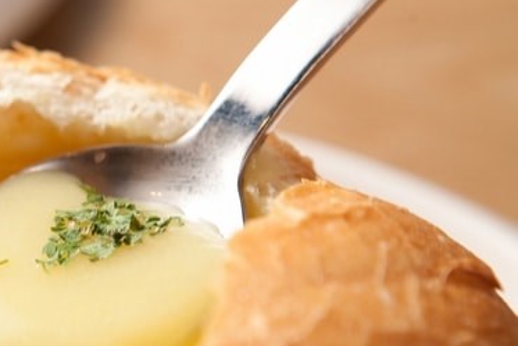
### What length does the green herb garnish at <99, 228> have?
18 mm

